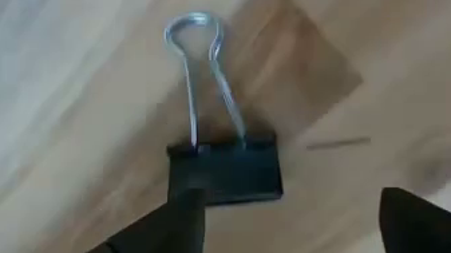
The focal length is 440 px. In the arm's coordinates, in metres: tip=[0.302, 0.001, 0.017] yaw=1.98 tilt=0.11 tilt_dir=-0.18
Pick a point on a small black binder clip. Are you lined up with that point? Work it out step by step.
Small black binder clip: pixel (230, 167)
Going straight down, the gripper lands at: (294, 160)
Error right in the image ≈ -0.019 m
Error up in the image ≈ 0.002 m
Image right, in the arm's axes = (cos(yaw), sin(yaw)) = (cos(1.98), sin(1.98)) = (-0.398, 0.917)
Image up, in the arm's axes = (-sin(yaw), cos(yaw)) = (-0.917, -0.398)
Move = error right · image right + error up · image up = -0.019 · (-0.398, 0.917) + 0.002 · (-0.917, -0.398) = (0.006, -0.018) m
New position = tip + move = (0.302, 0.001) + (0.006, -0.018) = (0.308, -0.017) m
Distance to move = √(0.006² + (-0.018)²) = 0.019 m
Lined up (within 0.02 m)? 0.019 < 0.02, so yes
